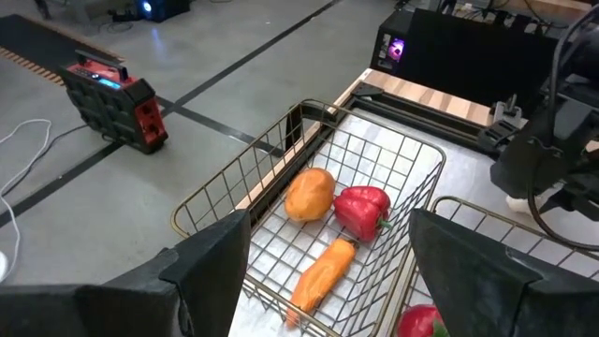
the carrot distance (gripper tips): 268 millimetres
